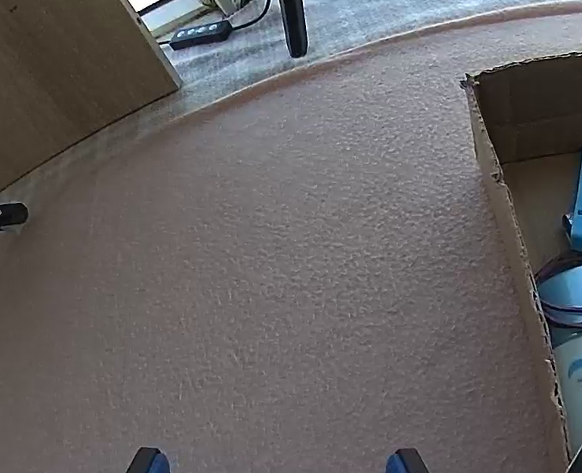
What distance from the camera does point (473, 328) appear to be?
208 millimetres

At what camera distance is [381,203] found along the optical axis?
0.265 m

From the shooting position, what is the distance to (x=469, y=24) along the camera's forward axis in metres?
0.321

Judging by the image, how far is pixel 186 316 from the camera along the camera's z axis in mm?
274

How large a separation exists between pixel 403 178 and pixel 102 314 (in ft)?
0.686

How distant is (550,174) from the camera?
0.229 metres

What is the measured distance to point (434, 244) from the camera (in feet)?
0.784

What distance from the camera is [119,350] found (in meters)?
0.281

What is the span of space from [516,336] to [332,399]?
0.297ft

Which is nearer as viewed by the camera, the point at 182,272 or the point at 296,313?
the point at 296,313

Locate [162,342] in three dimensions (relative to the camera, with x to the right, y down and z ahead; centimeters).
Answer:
(-7.5, 6.0, 27.1)

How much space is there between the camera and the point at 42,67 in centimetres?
38.4

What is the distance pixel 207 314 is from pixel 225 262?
3.3 centimetres

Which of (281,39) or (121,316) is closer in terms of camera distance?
(121,316)

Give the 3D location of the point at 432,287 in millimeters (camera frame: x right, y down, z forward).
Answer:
(69, 23, 227)

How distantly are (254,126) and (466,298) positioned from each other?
7.72 inches

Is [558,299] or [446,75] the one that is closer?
[558,299]
